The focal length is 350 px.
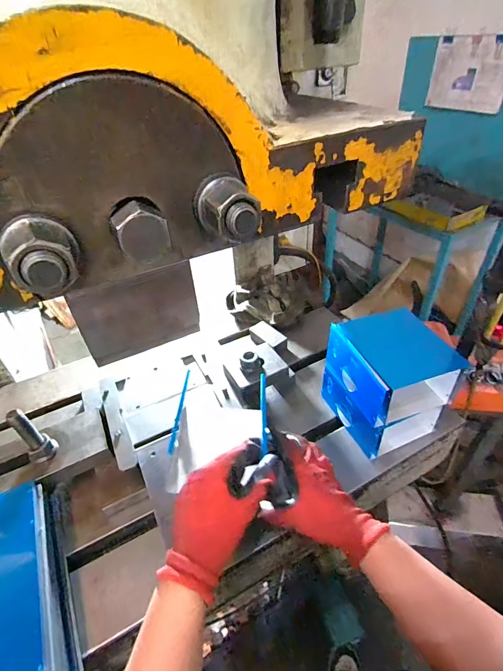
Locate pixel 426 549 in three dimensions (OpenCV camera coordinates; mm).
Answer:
(648, 793, 1307)

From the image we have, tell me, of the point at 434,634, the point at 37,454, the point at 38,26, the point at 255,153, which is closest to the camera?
the point at 38,26

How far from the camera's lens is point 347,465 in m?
0.557

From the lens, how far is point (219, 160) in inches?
8.59

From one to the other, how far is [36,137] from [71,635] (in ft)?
1.651

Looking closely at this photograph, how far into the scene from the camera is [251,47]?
24.2 cm

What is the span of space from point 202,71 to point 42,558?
52.4 centimetres

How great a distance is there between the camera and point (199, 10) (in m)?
0.211

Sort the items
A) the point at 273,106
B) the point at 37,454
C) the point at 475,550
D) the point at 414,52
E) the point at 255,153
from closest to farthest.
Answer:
the point at 255,153 < the point at 273,106 < the point at 37,454 < the point at 475,550 < the point at 414,52

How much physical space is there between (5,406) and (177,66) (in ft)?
2.330

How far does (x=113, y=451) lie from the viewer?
526 millimetres

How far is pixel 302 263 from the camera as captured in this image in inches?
44.85

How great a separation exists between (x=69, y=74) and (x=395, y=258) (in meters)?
2.216

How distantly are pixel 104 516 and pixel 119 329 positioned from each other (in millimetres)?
276

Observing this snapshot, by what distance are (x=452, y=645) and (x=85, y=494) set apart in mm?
475

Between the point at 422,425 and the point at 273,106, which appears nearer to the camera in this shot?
the point at 273,106

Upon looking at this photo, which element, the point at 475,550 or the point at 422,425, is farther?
the point at 475,550

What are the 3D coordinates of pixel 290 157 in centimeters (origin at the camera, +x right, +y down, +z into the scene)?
(2.7, -12.1, 24.0)

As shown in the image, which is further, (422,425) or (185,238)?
(422,425)

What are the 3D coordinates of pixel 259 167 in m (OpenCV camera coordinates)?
(0.005, -0.111, 0.234)

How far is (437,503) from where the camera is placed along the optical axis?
139.1cm

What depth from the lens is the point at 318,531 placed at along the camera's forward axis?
0.402 metres

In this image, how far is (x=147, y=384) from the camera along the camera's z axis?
63.1 cm
